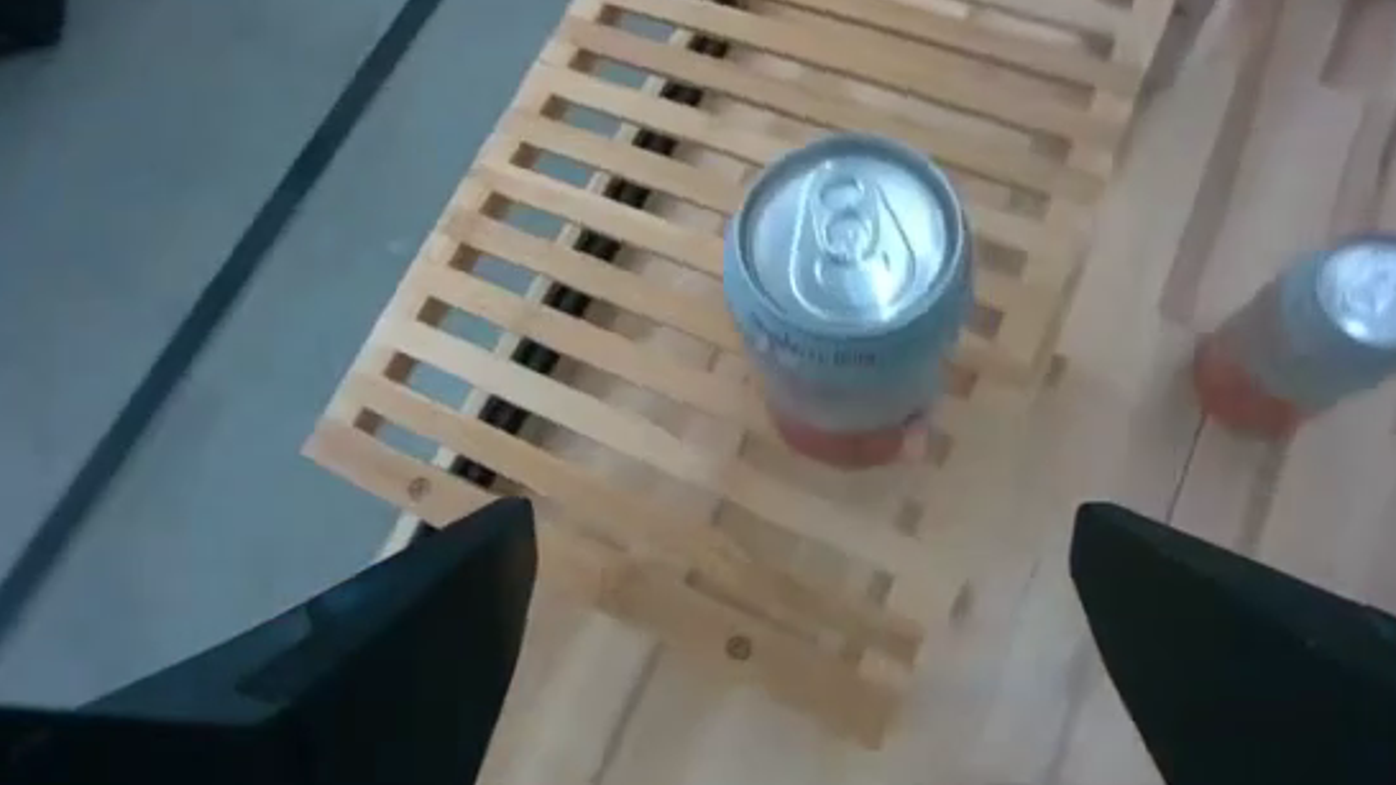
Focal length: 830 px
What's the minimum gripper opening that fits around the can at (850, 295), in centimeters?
6 cm
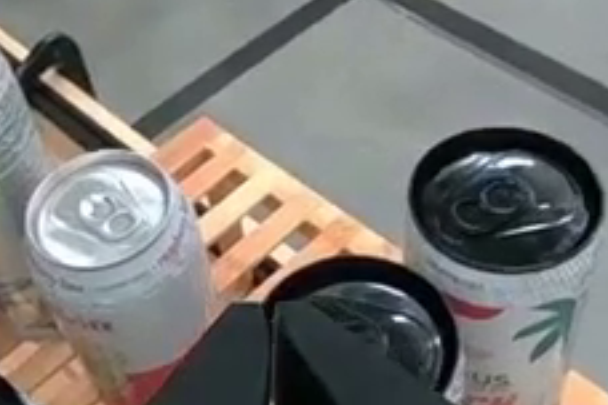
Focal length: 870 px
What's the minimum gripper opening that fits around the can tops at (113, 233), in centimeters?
5 cm
